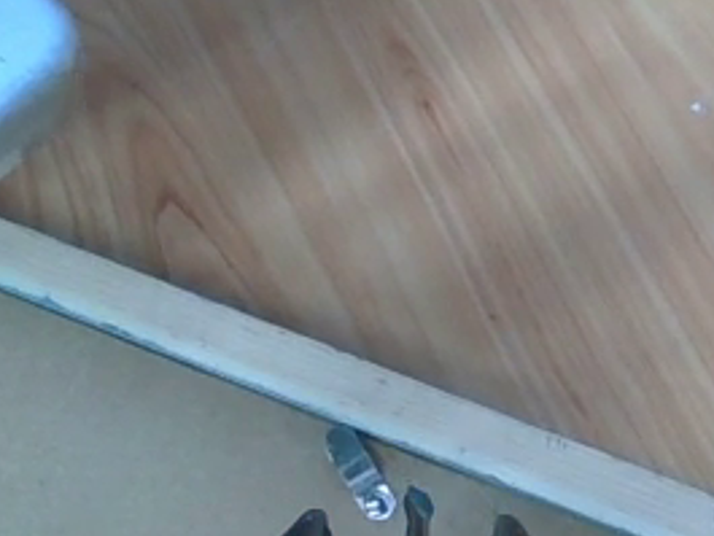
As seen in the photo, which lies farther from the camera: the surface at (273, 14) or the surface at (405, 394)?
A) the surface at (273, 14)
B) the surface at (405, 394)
A
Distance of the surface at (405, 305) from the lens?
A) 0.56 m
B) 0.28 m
B
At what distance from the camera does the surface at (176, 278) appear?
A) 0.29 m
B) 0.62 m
A
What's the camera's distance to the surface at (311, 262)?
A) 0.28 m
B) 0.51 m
A
